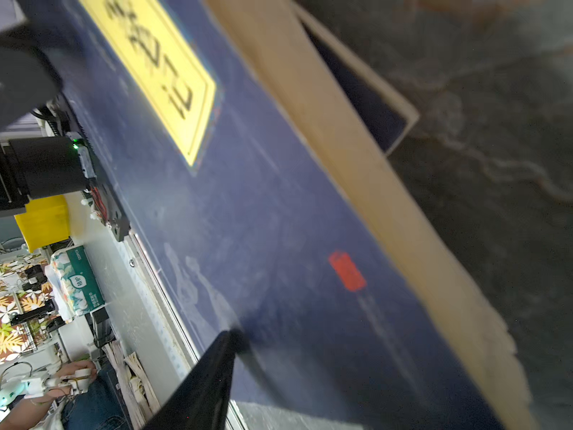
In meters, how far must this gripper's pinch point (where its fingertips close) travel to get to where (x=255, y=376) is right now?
0.018

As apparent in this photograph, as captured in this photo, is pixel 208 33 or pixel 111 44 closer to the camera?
pixel 208 33

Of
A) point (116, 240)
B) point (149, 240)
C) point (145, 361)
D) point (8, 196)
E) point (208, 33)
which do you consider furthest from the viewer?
point (145, 361)

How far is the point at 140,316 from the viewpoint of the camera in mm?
375

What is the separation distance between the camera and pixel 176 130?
61mm

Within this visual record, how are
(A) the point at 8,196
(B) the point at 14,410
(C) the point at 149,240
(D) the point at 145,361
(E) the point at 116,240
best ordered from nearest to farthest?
1. (C) the point at 149,240
2. (A) the point at 8,196
3. (E) the point at 116,240
4. (D) the point at 145,361
5. (B) the point at 14,410

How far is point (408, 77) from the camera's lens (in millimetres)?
63

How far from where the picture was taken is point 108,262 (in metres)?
0.426

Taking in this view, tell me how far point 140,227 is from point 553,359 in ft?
0.502

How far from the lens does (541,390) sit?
0.063m

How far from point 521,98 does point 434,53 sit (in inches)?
0.84

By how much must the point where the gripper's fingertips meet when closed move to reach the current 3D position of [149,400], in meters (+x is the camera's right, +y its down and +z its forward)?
(-0.254, 0.274, 0.369)

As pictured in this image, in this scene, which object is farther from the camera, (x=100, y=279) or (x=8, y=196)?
(x=100, y=279)

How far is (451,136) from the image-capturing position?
6.1 cm

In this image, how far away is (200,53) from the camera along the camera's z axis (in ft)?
0.156

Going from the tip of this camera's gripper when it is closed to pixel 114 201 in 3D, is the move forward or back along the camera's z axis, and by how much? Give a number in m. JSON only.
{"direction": "forward", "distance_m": 0.177}

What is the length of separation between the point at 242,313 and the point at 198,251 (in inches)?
0.99

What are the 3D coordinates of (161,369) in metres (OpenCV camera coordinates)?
(-0.189, 0.219, 0.378)

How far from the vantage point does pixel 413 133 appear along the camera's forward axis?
0.217 ft

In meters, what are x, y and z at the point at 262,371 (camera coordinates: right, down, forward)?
(-0.009, 0.054, 0.091)

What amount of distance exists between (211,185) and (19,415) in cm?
113.4

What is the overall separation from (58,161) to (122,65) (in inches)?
10.92

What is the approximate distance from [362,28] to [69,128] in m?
0.399

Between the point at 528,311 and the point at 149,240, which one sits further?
the point at 149,240

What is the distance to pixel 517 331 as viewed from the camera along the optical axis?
63 millimetres

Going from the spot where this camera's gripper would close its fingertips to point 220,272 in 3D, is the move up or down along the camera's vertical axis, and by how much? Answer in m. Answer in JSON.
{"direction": "up", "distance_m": 0.030}

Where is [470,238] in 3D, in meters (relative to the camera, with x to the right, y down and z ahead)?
(0.050, 0.006, 0.064)
